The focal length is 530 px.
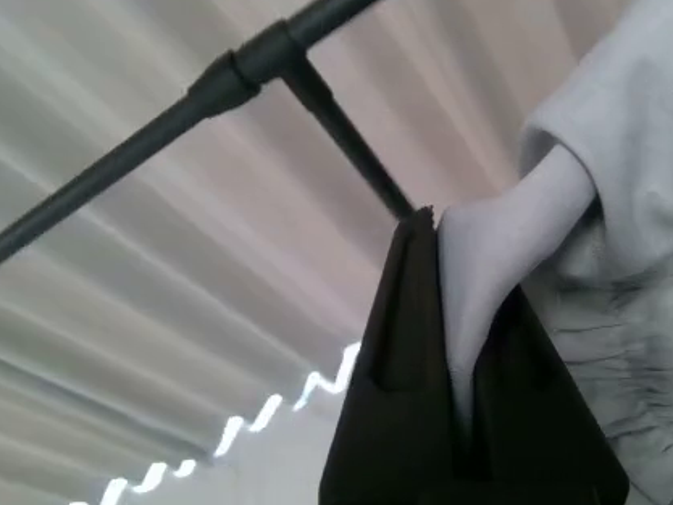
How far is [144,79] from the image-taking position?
1058mm

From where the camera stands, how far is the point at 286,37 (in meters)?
0.38

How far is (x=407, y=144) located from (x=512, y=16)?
0.36 m

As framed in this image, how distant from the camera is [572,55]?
1.09 metres

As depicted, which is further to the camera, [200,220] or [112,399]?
[112,399]

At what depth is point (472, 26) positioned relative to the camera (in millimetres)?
1055

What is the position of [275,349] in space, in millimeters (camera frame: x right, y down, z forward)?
(-180, 295, 1639)

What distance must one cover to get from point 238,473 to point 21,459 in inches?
28.53

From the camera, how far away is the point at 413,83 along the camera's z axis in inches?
44.79

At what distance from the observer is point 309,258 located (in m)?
1.43

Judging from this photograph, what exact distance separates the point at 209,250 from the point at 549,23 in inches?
37.67

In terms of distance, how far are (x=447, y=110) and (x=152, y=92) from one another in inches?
24.77

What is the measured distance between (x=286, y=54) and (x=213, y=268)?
107.9 cm

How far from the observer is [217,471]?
180.0 centimetres

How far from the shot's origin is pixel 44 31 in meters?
0.98

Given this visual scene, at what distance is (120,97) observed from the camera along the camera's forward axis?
1.08 meters

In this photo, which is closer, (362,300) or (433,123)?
(433,123)

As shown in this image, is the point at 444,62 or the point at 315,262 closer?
the point at 444,62

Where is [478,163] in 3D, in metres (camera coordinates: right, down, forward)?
(0.360, -0.224, 1.288)

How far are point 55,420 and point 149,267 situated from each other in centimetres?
72.5

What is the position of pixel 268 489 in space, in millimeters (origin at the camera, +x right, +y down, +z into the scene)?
(-200, 720, 1633)
